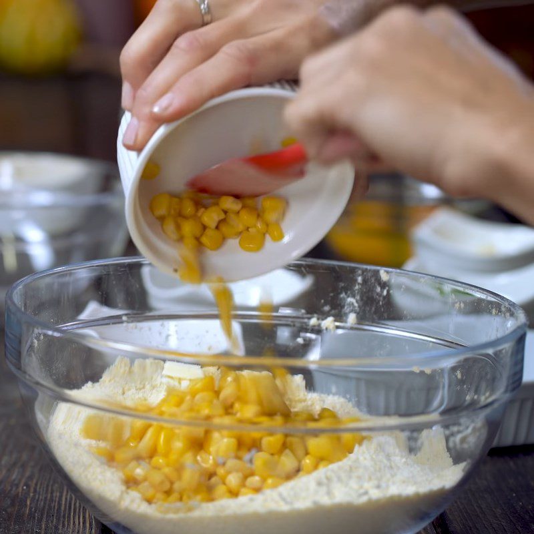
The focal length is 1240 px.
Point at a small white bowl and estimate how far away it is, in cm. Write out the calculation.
Pixel: (215, 147)
Edges: (119, 167), (348, 195)
Apparent size = √((348 − 119)² + (195 − 167)²) = 231 px
Real size ≈ 10.2 cm
Distance = focal length × real size ÷ apparent size = 1240 × 10.2 ÷ 231 = 54.8 cm
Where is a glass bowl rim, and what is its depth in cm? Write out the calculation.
Pixel: (265, 360)
Edges: (5, 308), (522, 332)
Apparent size = √((522 − 5)² + (332 − 308)²) = 518 px
Real size ≈ 19.3 cm
Distance = focal length × real size ÷ apparent size = 1240 × 19.3 ÷ 518 = 46.2 cm
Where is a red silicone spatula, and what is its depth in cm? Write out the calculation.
Pixel: (253, 173)
Edges: (189, 187), (306, 161)
Apparent size = √((306 − 189)² + (187 − 161)²) = 120 px
Real size ≈ 5.4 cm
Distance = focal length × real size ÷ apparent size = 1240 × 5.4 ÷ 120 = 55.8 cm
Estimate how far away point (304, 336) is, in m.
0.610
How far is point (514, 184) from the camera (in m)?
0.443
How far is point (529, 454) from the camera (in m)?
0.618
